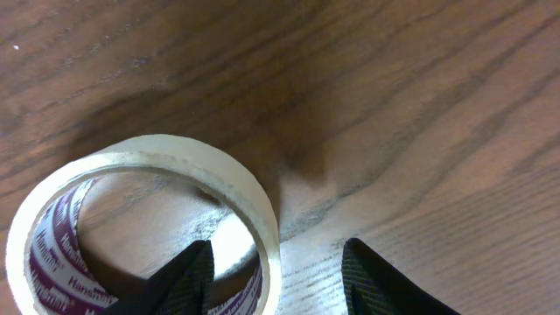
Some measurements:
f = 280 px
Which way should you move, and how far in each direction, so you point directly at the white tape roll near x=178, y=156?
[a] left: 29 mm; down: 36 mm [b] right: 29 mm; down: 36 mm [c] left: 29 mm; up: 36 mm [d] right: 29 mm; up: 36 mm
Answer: [c]
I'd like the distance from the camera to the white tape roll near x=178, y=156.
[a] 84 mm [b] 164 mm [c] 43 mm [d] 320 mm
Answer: [a]
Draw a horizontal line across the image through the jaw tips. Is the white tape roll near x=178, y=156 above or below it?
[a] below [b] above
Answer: [b]
